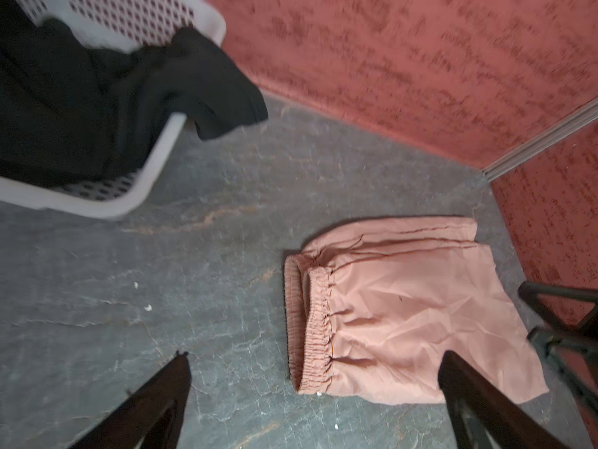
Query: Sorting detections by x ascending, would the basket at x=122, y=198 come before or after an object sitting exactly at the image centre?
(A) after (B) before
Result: B
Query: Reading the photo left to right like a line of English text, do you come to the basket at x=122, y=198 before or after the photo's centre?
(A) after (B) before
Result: B
